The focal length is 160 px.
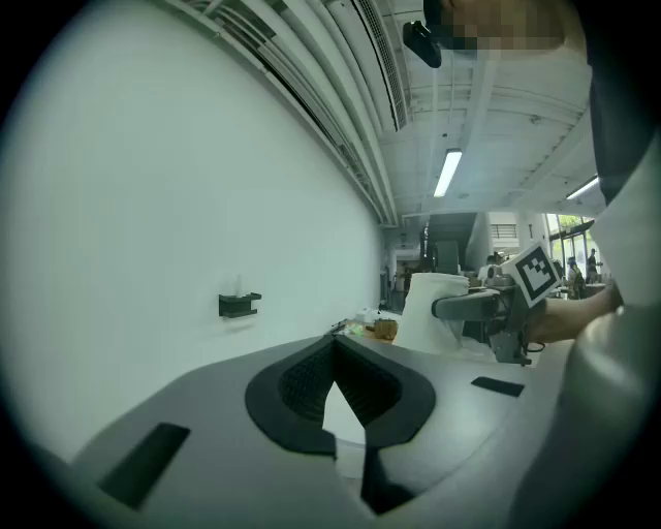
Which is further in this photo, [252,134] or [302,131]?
[302,131]

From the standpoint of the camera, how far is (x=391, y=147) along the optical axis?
1.935 m

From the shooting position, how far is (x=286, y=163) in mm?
982

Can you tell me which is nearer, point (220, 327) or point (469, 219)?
point (220, 327)

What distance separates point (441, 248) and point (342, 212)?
3.148m

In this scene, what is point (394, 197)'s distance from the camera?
3347 mm

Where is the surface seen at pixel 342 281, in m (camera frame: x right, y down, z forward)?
(0.130, 0.206, 1.831)

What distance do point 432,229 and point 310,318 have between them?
4.362 meters

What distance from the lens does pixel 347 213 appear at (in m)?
2.056

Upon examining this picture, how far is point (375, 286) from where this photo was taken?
3.598 m

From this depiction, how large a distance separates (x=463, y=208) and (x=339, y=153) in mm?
3571

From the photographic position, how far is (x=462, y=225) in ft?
11.595

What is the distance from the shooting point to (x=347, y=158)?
1857 mm

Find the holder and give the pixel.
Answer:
(239, 303)

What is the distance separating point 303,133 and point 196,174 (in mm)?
1084

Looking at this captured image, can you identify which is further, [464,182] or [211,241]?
[464,182]

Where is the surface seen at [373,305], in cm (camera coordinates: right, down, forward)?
(94.3, 92.7, 337.9)

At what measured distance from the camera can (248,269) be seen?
0.744m
